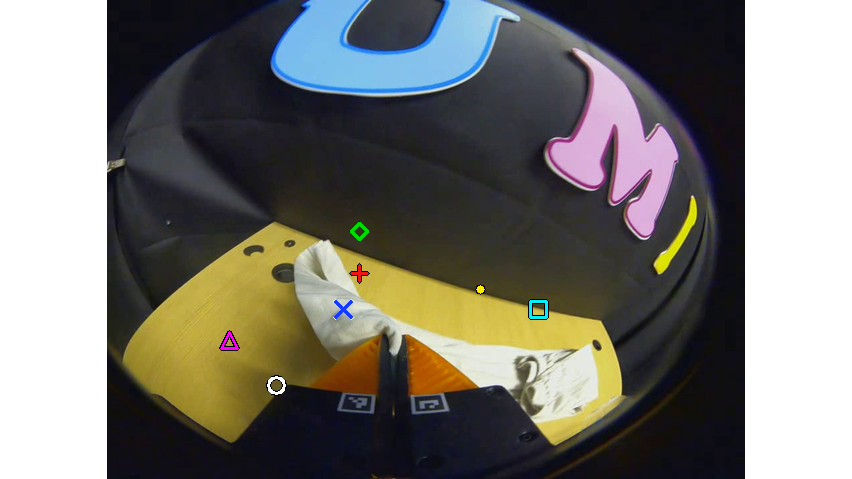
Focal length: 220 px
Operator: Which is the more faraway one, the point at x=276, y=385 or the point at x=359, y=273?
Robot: point at x=359, y=273
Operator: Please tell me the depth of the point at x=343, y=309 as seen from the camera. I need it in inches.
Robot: 5.7
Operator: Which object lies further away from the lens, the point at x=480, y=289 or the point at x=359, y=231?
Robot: point at x=480, y=289
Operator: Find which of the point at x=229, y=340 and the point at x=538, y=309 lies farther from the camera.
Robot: point at x=538, y=309
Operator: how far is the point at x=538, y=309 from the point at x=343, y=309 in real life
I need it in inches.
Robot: 20.5
